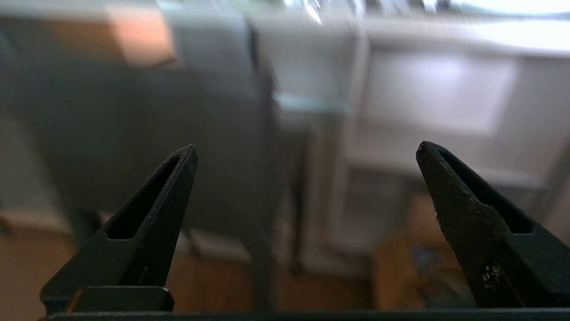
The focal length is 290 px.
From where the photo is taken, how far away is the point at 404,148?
3.005 feet

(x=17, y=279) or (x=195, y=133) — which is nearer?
(x=195, y=133)

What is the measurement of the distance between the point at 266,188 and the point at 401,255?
0.649 metres

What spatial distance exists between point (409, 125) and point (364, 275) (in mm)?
567

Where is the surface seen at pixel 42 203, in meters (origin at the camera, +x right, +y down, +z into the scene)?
(-1.087, 0.185, 1.260)

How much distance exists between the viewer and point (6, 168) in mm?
1256

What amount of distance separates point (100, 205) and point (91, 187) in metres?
0.032

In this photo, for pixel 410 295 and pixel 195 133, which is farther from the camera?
pixel 410 295

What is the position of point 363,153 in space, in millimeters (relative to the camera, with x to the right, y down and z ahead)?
(233, -26, 874)

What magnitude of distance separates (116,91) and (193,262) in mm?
847

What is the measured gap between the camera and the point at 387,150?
89.8 centimetres

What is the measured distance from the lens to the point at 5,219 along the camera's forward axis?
1.159 metres

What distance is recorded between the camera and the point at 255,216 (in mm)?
377

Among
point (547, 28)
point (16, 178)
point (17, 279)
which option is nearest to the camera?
point (547, 28)

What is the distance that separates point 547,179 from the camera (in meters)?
0.756

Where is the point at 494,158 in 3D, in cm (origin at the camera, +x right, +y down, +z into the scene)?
(65.3, -1.1, 89.3)

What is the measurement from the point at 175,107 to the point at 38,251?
3.663ft

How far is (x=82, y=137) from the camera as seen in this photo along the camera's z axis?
368 mm

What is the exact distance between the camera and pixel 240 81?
30.1 centimetres

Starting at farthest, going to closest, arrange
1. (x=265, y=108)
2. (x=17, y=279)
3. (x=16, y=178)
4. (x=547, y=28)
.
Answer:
(x=16, y=178) → (x=17, y=279) → (x=547, y=28) → (x=265, y=108)

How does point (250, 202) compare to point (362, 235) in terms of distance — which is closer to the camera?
point (250, 202)

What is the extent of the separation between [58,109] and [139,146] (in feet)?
0.362

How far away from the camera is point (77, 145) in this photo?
1.229 ft
